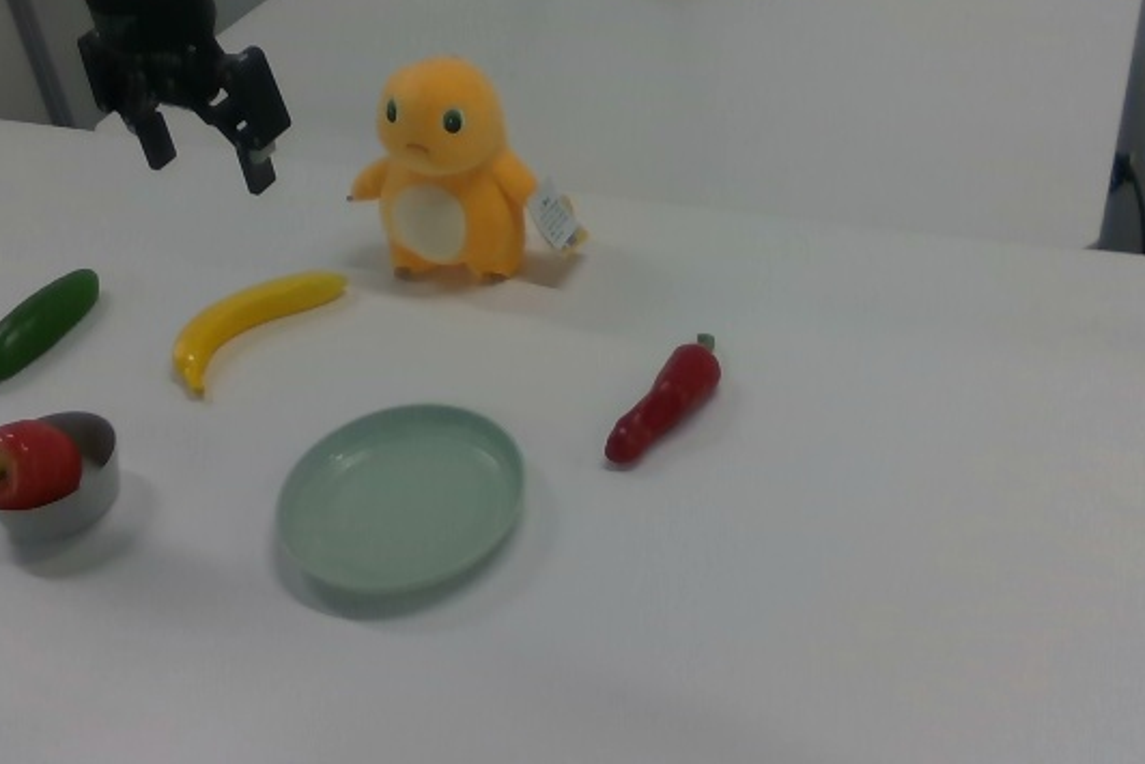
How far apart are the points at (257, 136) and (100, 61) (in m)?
0.131
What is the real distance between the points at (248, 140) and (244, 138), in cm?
0.4
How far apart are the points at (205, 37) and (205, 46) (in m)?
0.005
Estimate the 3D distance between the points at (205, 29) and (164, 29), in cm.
2.9
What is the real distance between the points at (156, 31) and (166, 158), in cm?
14.7
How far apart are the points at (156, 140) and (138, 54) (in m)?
0.116
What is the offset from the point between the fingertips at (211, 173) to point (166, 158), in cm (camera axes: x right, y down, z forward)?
-3.6, -1.2, 2.0
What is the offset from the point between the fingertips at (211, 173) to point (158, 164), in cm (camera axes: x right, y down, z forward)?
-4.1, -0.7, 1.4
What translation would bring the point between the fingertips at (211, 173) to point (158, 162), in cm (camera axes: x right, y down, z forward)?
-4.1, -0.8, 1.4
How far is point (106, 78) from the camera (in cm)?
88.1
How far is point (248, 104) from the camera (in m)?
0.815
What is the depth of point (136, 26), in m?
0.792
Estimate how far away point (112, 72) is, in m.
0.885
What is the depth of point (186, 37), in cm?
80.6
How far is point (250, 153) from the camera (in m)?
0.854
